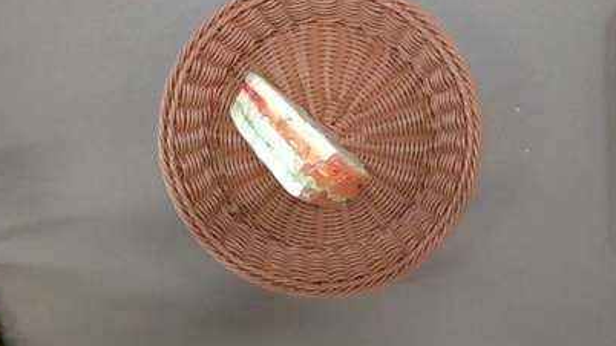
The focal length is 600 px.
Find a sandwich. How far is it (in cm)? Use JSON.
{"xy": [296, 140], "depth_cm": 48.8}
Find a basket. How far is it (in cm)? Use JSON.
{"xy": [224, 205], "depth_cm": 58.9}
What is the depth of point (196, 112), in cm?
56.0
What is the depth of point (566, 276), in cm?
62.7
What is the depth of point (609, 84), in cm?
58.0
